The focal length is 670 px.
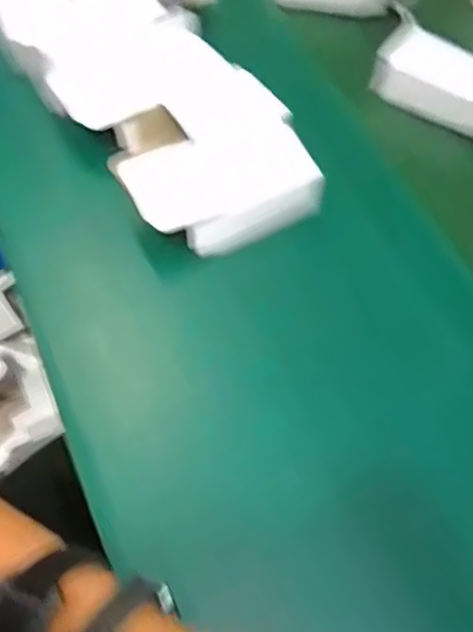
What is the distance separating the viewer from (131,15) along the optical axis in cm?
58.4

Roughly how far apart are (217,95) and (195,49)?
0.187ft

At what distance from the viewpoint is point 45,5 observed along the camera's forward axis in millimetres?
601

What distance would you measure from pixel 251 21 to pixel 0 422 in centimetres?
61.9

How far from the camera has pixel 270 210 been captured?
54.2 centimetres

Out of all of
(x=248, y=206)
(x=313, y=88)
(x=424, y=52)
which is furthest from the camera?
(x=313, y=88)

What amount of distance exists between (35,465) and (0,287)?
0.429 metres

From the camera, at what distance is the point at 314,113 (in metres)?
0.711

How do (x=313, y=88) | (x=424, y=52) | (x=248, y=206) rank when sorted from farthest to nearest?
(x=313, y=88) > (x=424, y=52) > (x=248, y=206)

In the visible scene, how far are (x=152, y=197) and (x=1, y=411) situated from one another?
54.0cm

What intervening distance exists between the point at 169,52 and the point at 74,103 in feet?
0.321

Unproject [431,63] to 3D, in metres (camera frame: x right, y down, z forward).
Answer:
(0.185, -0.240, 0.632)

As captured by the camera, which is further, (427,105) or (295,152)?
(427,105)

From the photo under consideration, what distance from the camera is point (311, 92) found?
0.709m

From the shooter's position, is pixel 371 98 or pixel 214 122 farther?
pixel 371 98

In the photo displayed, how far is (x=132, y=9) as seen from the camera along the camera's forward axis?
588 mm

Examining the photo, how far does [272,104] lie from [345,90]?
0.151 meters

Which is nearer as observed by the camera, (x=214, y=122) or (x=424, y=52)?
(x=214, y=122)

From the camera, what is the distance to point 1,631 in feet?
1.016

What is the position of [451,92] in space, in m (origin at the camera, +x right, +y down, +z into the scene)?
(0.199, -0.207, 0.617)

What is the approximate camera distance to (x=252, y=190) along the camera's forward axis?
20.65 inches

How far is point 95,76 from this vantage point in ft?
1.843

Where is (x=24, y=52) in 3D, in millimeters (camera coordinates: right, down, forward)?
(-188, -233, 581)
